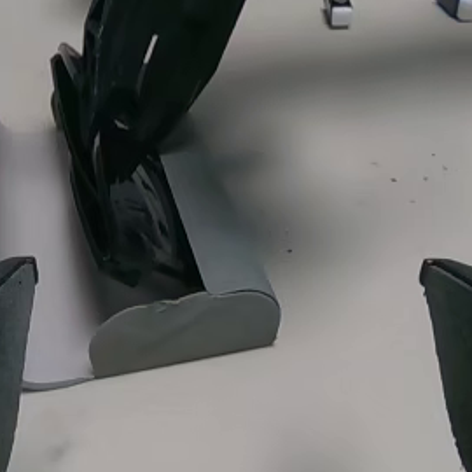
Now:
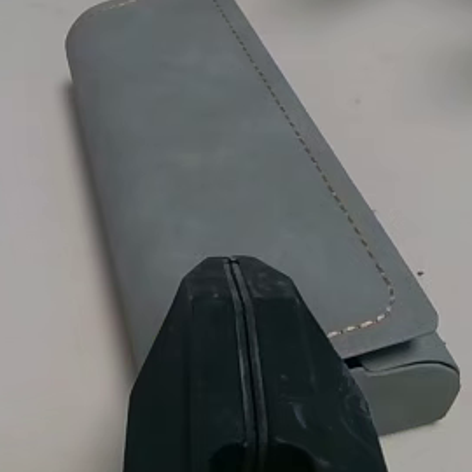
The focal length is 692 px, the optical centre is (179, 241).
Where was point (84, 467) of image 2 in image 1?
[42, 368]
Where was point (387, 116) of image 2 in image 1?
[285, 147]
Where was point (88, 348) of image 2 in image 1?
[50, 298]
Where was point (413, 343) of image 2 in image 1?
[255, 275]
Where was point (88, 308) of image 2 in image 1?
[52, 274]
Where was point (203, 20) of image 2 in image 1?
hidden
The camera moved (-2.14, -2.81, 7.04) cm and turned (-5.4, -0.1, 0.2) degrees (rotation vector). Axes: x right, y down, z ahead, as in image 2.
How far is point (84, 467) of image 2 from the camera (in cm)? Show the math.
Match in image 1: (42, 368)
Lens distortion: small
With the camera's turn undone = (42, 368) rotated by (5.4, 0.1, -0.2) degrees = (45, 302)
Parallax in y = 302 - 467 = -165 px
Pixels from centre = 302 - 241 = 61 px
Depth = (focal length · move down - pixels from centre · move ahead) / parallax = (692 · (-2.81) - 61 · 7.04) / (-165) = (-1944.52 - 429.44) / (-165) = -2373.96 / (-165) = 14.4 cm
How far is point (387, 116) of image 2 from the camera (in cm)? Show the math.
Match in image 1: (285, 147)
Lens distortion: small
With the camera's turn undone = (285, 147) rotated by (5.4, 0.1, -0.2) degrees = (288, 79)
Parallax in x = 288 - 387 = -99 px
Pixels from centre = 288 - 179 = 109 px
Depth = (focal length · move right - pixels from centre · move ahead) / parallax = (692 · (-2.14) - 109 · 7.04) / (-99) = (-1480.88 - 767.36) / (-99) = -2248.24 / (-99) = 22.7 cm
